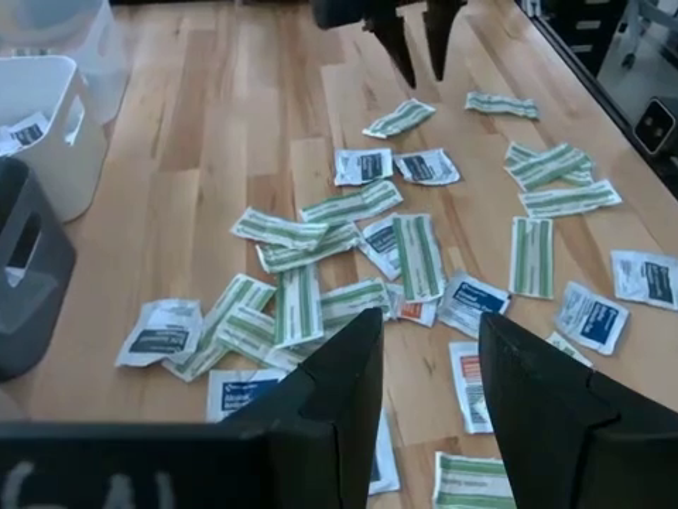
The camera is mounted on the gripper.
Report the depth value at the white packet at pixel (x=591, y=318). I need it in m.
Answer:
0.348 m.
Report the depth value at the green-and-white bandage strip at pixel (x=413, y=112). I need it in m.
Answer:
0.503 m.
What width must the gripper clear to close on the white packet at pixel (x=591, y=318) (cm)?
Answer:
4.6 cm.
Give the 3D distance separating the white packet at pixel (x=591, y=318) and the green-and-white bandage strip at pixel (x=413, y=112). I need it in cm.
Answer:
29.0 cm.
